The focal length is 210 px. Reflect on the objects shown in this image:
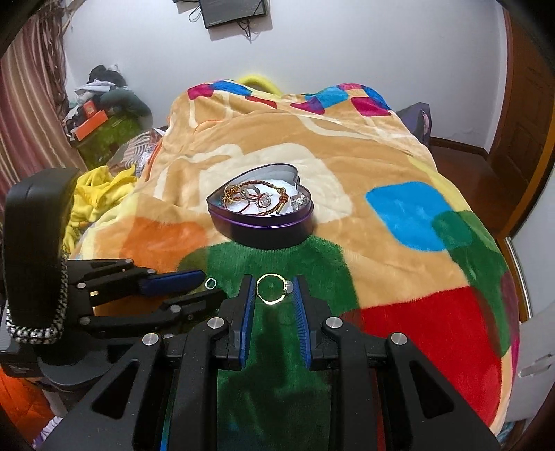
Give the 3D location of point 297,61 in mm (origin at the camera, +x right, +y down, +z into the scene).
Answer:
(175, -1084, 1059)

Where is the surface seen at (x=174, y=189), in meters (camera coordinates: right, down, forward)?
(-0.135, -0.057, 0.280)

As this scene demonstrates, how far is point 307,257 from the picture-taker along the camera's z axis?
0.560 ft

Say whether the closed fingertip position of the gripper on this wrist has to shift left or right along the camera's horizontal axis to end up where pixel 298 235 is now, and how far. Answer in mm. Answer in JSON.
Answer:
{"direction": "right", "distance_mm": 23}

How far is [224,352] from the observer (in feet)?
0.218

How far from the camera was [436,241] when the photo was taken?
6.03 inches

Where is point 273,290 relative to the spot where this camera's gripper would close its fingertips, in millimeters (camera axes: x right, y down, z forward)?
(2, 9, 29)

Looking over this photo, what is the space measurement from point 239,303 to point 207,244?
0.121 m

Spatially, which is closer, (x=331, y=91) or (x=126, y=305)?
(x=126, y=305)

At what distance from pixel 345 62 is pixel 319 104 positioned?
2.677 feet

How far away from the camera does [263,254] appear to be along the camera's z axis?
185mm

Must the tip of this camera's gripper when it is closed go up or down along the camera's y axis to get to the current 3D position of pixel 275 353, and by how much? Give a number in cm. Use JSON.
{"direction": "down", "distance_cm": 4.4}

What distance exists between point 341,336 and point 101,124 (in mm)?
1779

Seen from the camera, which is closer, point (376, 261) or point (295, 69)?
point (376, 261)

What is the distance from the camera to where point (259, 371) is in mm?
116

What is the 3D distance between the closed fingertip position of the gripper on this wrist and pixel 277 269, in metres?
0.042

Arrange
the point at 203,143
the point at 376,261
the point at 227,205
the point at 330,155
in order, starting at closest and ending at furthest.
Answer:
the point at 376,261 < the point at 227,205 < the point at 330,155 < the point at 203,143

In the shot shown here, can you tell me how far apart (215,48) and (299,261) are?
1548mm

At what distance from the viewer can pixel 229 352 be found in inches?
2.62

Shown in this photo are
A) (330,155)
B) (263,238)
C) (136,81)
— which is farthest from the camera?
(136,81)

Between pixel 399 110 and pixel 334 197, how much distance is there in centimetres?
152.5

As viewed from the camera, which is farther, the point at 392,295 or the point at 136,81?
the point at 136,81

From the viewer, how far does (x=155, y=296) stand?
14.3cm

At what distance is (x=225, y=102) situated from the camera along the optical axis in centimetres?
54.7

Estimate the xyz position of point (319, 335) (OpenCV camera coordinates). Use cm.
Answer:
(1.8, 3.9, 7.2)

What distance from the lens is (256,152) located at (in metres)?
0.304

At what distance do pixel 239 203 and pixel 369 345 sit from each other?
174 millimetres
